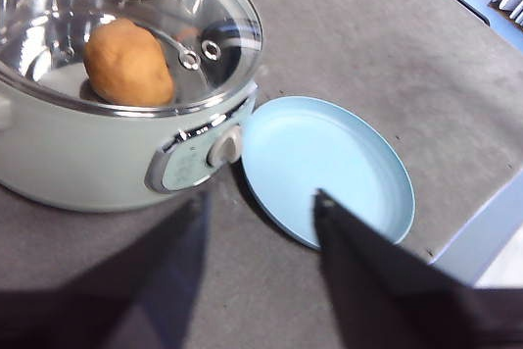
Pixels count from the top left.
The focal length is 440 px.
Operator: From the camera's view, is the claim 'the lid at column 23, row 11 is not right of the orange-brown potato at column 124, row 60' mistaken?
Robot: no
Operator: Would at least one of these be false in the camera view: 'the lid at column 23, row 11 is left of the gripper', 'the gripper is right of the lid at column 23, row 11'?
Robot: no
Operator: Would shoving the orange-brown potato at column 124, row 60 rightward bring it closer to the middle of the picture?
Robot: yes
